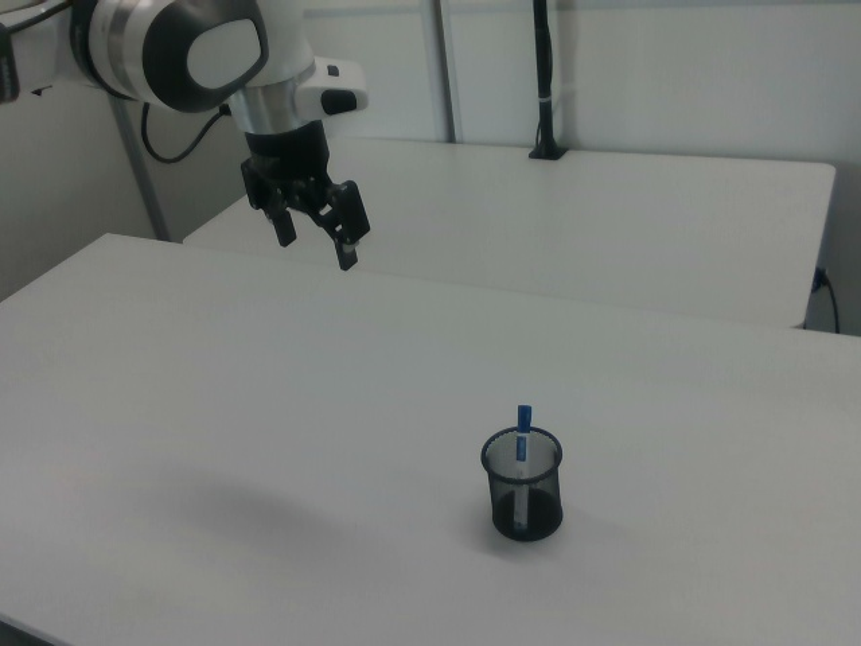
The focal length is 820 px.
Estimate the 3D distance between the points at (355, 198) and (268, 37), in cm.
17.8
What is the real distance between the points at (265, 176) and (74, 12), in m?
0.21
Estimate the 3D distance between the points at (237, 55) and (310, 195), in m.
0.19
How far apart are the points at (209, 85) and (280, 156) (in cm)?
13.4
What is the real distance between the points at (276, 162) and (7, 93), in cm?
23.2
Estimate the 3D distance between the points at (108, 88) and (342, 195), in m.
0.23
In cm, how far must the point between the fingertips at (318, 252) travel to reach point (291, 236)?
4.4
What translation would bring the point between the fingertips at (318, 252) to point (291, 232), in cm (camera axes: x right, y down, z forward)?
-3.3, -2.4, 1.8
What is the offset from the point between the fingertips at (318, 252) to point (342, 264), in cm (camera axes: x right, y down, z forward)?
3.0, 1.6, -3.6
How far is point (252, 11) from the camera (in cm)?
66.2
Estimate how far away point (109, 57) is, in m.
0.65
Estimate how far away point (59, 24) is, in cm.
66.8
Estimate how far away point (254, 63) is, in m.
0.67
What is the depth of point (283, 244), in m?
0.91
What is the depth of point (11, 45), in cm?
63.6
